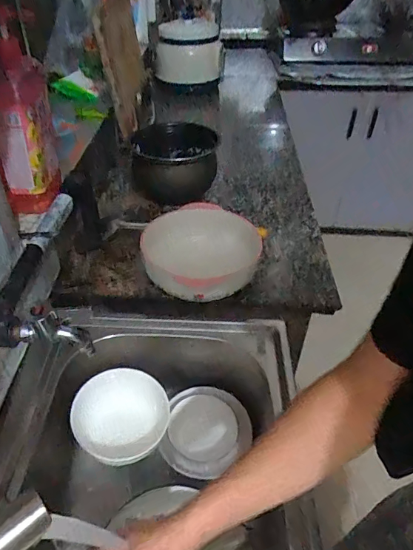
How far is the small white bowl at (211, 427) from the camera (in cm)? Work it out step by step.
Edges: (161, 440), (252, 440)
Physical size ≈ 14.8 cm
Size in the image = 252 − 161 = 91 px
Focal length ≈ 420 px
Depth = focal length × physical size ÷ size in the image = 420 × 14.8 ÷ 91 = 68.3 cm
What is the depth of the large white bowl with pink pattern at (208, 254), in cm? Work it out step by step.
Edges: (140, 251), (262, 251)
Physical size ≈ 21.4 cm
Size in the image = 262 − 140 = 122 px
Depth = focal length × physical size ÷ size in the image = 420 × 21.4 ÷ 122 = 73.7 cm
